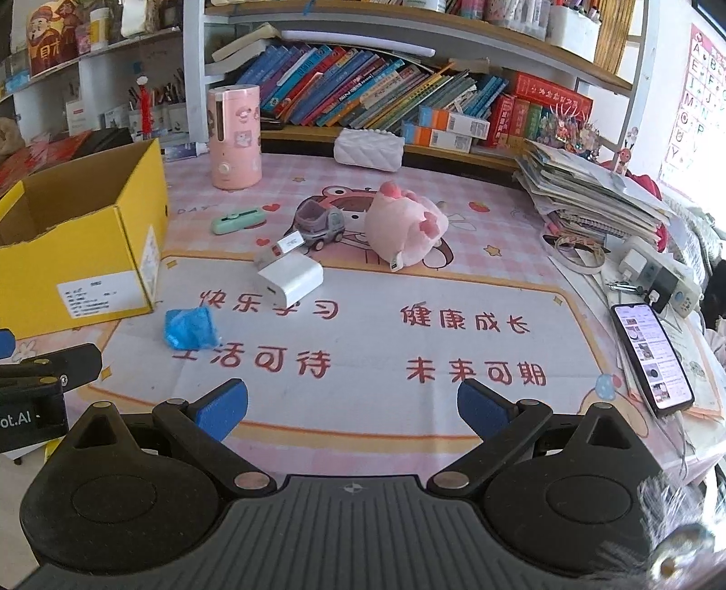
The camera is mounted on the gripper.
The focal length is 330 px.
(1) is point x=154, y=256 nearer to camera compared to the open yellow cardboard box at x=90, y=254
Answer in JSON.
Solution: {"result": false}
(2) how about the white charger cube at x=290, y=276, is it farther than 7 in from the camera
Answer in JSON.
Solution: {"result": true}
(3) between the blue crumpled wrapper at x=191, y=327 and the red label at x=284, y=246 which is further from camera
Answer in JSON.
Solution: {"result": "red label"}
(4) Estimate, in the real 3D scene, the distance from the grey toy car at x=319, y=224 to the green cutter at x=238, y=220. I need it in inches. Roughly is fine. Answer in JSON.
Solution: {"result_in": 4}
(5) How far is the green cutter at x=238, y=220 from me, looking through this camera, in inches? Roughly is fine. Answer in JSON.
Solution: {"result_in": 16}
